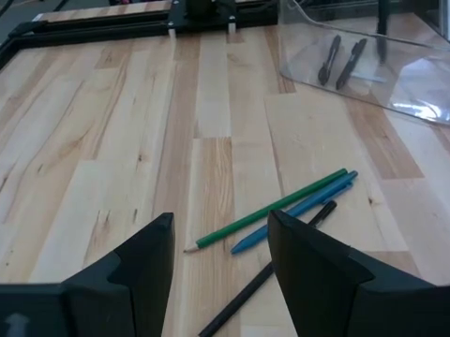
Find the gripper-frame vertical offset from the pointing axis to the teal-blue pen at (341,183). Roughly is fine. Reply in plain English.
In gripper coordinates, the vertical correction needed to align with the teal-blue pen at (341,183) is 5 cm down.

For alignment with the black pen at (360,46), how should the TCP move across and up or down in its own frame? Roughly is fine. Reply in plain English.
About 17 cm to the right and 7 cm up.

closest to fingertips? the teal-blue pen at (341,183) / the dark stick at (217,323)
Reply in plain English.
The closer one is the dark stick.

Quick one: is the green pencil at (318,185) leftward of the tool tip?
no

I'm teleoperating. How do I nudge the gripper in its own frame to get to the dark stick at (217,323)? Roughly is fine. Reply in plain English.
Measured from the fingertips in the gripper's frame, the dark stick at (217,323) lies 1 cm to the right, 12 cm down and 7 cm forward.

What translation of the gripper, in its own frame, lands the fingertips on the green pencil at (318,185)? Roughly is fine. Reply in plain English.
In the end effector's own frame, reaching the green pencil at (318,185) takes a move of 11 cm to the right, 6 cm down and 17 cm forward.

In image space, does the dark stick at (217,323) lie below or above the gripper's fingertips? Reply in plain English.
The dark stick at (217,323) appears below the gripper's fingertips in the shot.

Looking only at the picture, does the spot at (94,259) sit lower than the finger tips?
Yes.

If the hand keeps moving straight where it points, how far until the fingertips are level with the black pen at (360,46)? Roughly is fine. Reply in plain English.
Close to 26 cm.

